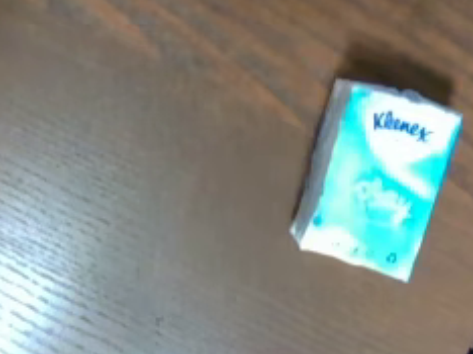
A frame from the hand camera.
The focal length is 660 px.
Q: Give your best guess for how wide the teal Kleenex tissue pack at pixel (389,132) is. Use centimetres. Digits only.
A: 5.3
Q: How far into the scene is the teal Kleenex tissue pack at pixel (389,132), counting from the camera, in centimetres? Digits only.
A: 27.2
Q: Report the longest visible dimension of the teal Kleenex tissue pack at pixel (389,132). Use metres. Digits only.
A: 0.075
